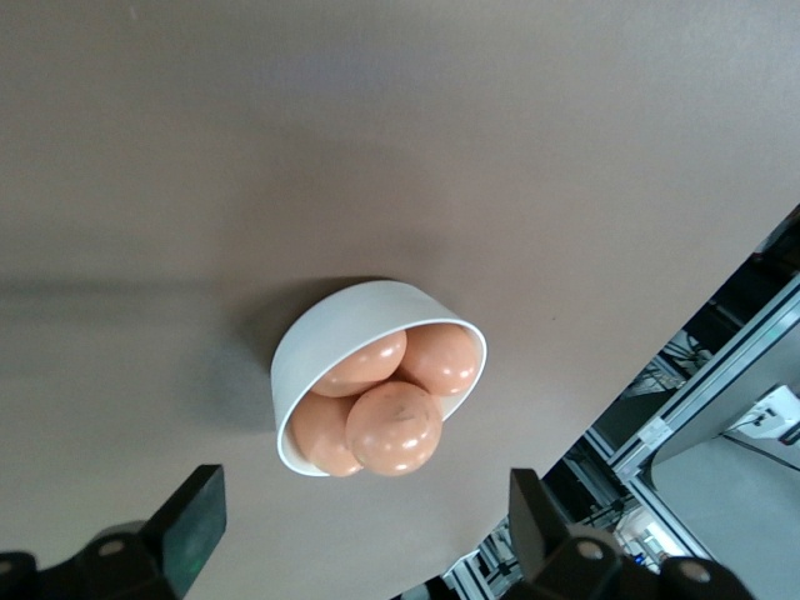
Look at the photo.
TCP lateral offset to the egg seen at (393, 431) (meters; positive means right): +0.007
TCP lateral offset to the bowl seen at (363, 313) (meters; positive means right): -0.007
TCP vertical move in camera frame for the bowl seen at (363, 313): up
